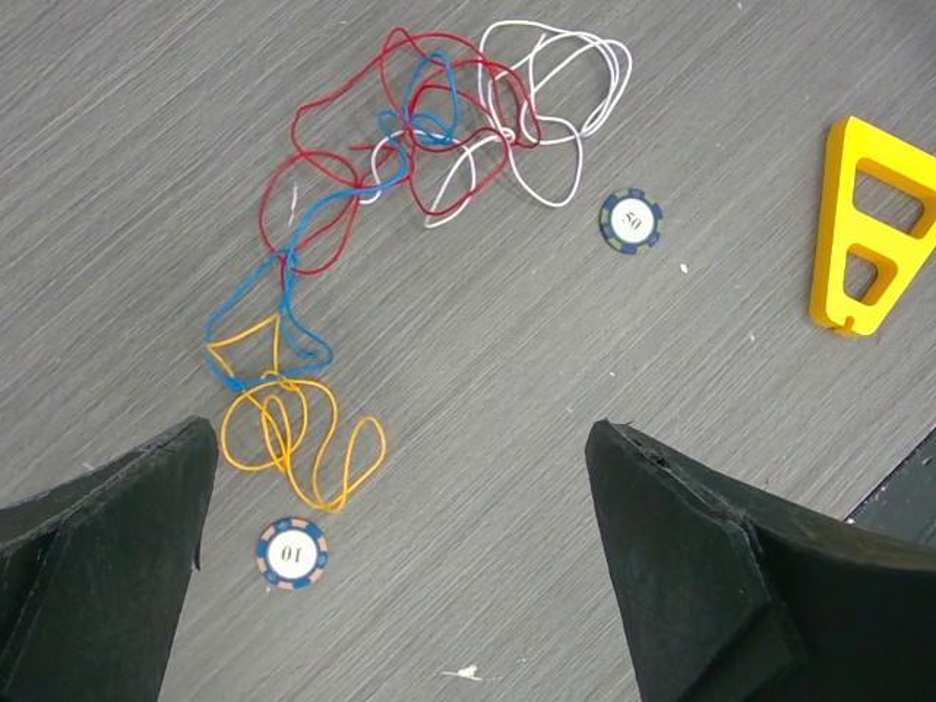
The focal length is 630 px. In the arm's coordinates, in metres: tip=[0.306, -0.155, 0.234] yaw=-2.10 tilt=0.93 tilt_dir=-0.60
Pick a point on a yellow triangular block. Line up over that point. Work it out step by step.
Yellow triangular block: pixel (904, 160)
Spot straight below the gripper: (379, 404)
Error right in the image ≈ 0.329 m
Error up in the image ≈ 0.153 m
Image right, in the arm's axes = (cos(yaw), sin(yaw)) = (cos(-2.10), sin(-2.10)) = (-0.505, -0.863)
Image up, in the arm's axes = (-sin(yaw), cos(yaw)) = (0.863, -0.505)
Move = error right · image right + error up · image up = 0.329 · (-0.505, -0.863) + 0.153 · (0.863, -0.505) = (-0.034, -0.361) m
New position = tip + move = (0.306, -0.155) + (-0.034, -0.361) = (0.272, -0.516) m
Length of the move = √((-0.034)² + (-0.361)²) = 0.363 m
Lined up to begin with (within 0.02 m)? 0.363 ≥ 0.02, so no
